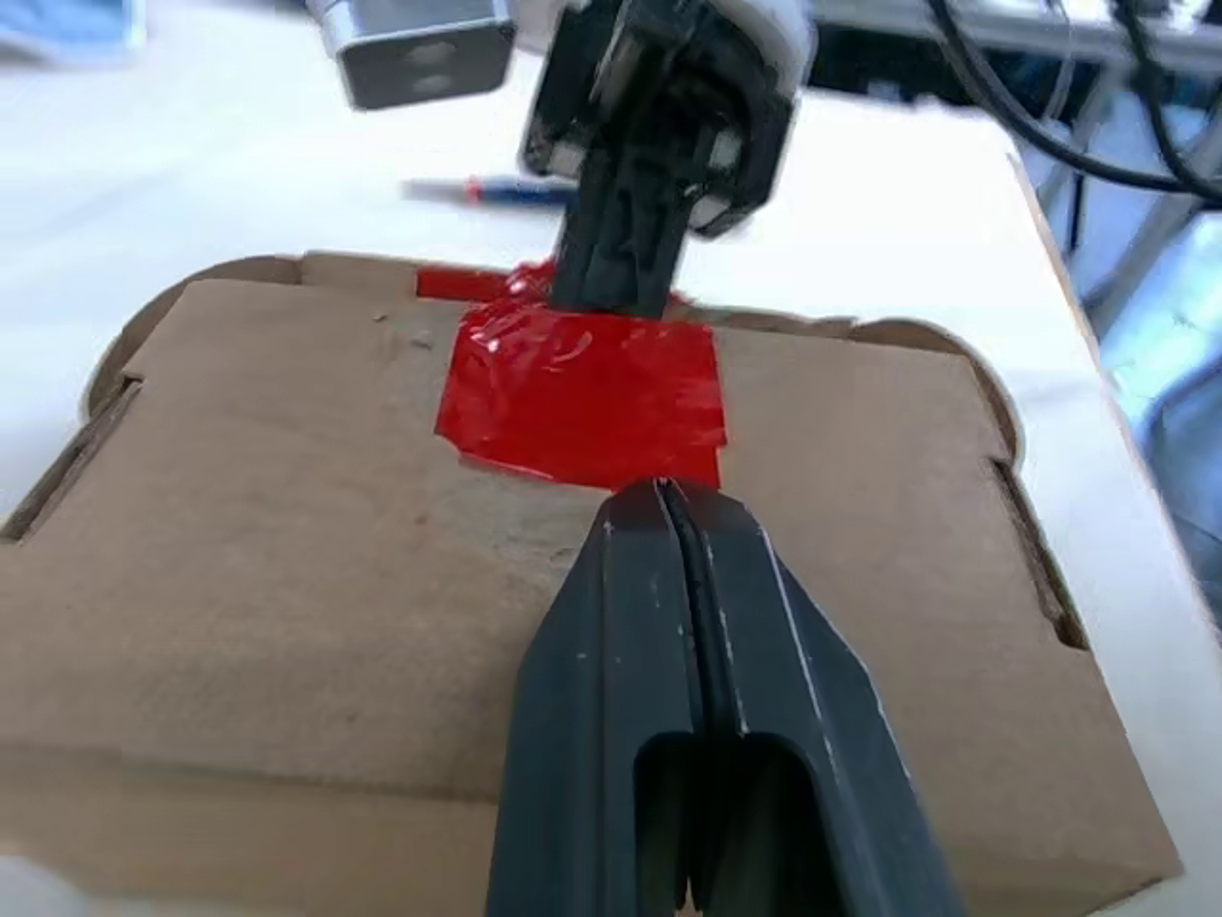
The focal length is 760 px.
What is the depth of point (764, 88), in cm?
16.7
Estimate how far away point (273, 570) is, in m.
0.101
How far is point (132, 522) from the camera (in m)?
0.104
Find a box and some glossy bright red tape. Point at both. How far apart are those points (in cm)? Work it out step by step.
Box: pixel (273, 606), depth ≈ 9.7 cm
Glossy bright red tape: pixel (558, 396), depth ≈ 12.6 cm
Offset in the image plane ≈ 4.5 cm
Depth offset = 12.6 - 9.7 = 2.9 cm
Straight-line distance = √(offset in the image plane² + depth offset²) = √(4.5² + 2.9²) = 5.4 cm
